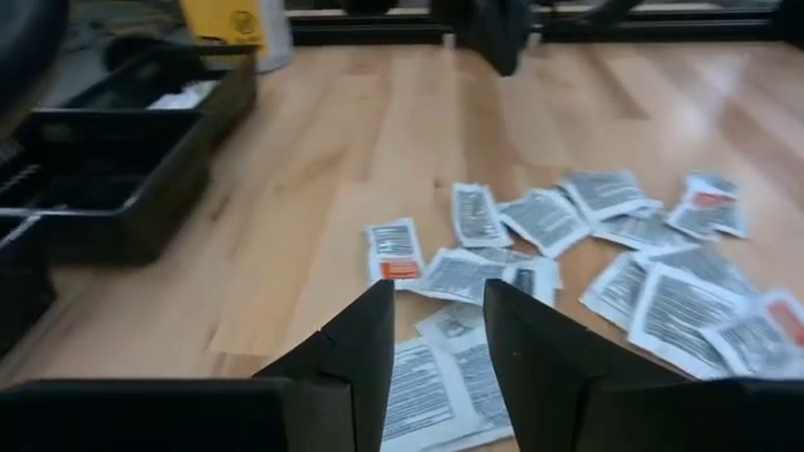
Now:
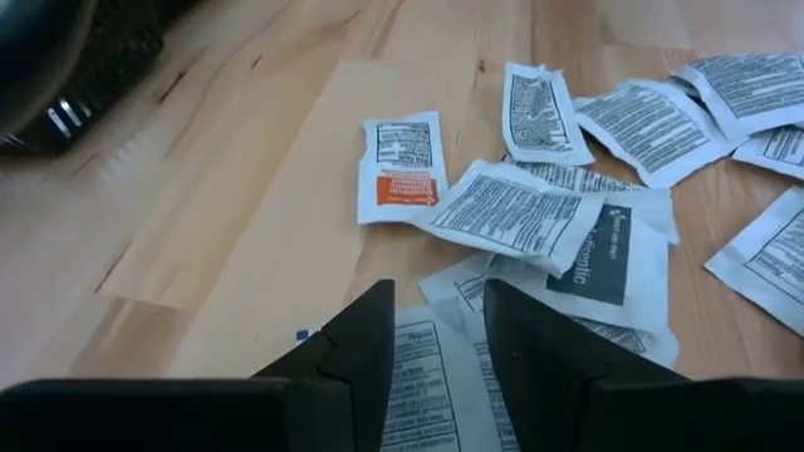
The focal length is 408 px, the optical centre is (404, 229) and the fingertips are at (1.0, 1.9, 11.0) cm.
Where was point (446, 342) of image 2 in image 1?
[436, 355]
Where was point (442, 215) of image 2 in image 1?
[425, 283]
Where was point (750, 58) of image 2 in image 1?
[599, 174]
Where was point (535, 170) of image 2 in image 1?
[477, 251]
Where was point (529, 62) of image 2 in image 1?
[467, 180]
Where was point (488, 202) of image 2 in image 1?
[451, 273]
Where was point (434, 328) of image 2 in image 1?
[428, 348]
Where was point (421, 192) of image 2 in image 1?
[409, 270]
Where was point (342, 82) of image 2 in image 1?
[344, 200]
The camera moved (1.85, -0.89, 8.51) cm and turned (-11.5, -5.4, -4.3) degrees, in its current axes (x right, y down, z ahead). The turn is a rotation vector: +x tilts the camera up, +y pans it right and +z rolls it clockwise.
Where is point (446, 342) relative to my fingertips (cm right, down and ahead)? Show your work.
In image 1: (436, 355)
Lens distortion: small
Corrected for the turn = (436, 355) rotated by (11.5, 5.4, 4.3) degrees = (467, 274)
Parallax in y = 274 - 342 = -68 px
Pixels from centre = 274 - 229 = 45 px
Depth = (focal length * move down - pixels from centre * move ahead) / parallax = (408 * (-0.89) - 45 * 8.51) / (-68) = (-363.12 - 382.95) / (-68) = -746.07 / (-68) = 11.0 cm
Right of the camera = (x - centre x) * depth / focal length = (446 - 404) * 11.0 / 408 = 1.1 cm
Down from the camera = (y - centre y) * depth / focal length = (342 - 229) * 11.0 / 408 = 3.0 cm
From the fingertips = (right, down, depth) - fingertips = (1.1, 3.0, 11.0) - (1.0, 1.9, 11.0) = (0.1, 1.1, 0.0) cm
Between the fingers? maybe
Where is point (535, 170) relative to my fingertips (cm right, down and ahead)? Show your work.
In image 1: (477, 251)
Lens distortion: small, but the parallax is too slight for a reliable depth
Depth by eye ≈ 14.9 cm
Right of the camera = (x - centre x) * depth / focal length = (535 - 404) * 14.9 / 408 = 4.8 cm
Down from the camera = (y - centre y) * depth / focal length = (170 - 229) * 14.9 / 408 = -2.2 cm
From the fingertips = (right, down, depth) - fingertips = (4.8, -2.2, 14.9) - (1.0, 1.9, 11.0) = (3.8, -4.1, 3.9) cm
Between the fingers? no
